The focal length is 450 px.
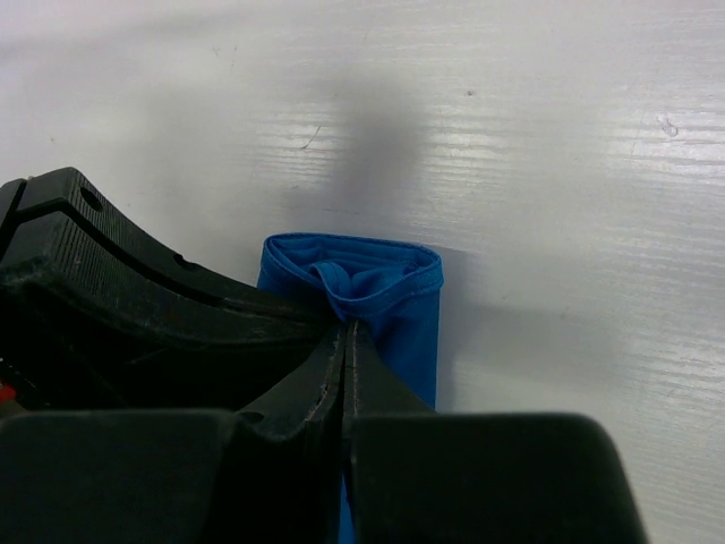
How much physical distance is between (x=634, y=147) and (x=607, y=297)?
47mm

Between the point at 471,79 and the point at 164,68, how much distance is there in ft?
0.453

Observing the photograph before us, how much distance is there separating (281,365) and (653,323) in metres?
0.118

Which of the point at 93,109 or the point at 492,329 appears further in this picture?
the point at 93,109

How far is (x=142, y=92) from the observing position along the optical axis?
207 mm

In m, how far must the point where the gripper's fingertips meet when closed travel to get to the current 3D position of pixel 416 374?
0.029

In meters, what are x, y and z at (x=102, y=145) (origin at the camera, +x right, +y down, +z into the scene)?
(-0.134, -0.066, 0.226)

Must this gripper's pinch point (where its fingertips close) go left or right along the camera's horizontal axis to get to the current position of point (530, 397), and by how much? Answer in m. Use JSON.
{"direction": "right", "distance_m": 0.066}

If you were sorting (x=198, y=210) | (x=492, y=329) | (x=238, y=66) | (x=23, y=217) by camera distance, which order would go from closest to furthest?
(x=23, y=217) < (x=492, y=329) < (x=238, y=66) < (x=198, y=210)

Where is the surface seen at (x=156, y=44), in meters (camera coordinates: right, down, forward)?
(-0.093, -0.103, 0.198)

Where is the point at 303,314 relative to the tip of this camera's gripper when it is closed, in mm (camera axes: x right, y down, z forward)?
(-15, -6, 0)

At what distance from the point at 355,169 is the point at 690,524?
0.558 feet

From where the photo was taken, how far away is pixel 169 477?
31 millimetres

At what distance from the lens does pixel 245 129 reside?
18.9 centimetres

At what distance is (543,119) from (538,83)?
0.037 ft

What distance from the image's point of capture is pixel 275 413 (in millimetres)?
77

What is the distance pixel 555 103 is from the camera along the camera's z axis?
0.458 ft

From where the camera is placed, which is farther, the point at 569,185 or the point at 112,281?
the point at 569,185

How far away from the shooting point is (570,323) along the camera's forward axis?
152 millimetres

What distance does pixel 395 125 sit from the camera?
0.531ft

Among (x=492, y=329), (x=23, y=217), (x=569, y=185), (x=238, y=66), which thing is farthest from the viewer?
(x=238, y=66)

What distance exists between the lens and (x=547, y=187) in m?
0.146

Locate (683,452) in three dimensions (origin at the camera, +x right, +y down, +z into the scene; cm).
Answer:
(10.5, 5.8, 14.6)

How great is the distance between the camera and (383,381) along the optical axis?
9.4cm

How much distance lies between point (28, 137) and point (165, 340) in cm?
21.8

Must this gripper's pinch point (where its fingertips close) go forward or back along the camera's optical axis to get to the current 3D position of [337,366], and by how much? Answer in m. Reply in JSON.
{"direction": "back", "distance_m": 0.046}

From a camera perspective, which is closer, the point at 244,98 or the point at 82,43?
the point at 244,98
